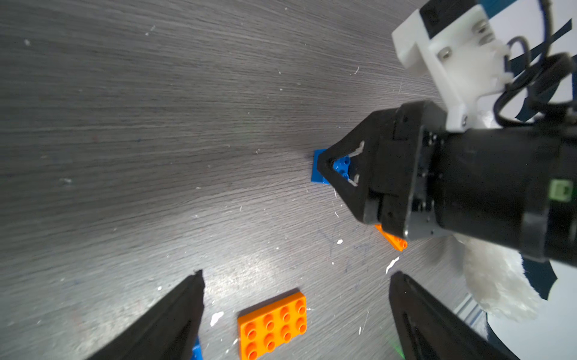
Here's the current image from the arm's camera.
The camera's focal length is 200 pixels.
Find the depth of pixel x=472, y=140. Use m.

0.093 m

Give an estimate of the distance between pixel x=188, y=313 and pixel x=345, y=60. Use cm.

25.4 cm

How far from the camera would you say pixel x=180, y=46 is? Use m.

0.144 m

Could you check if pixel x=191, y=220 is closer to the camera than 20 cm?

Yes

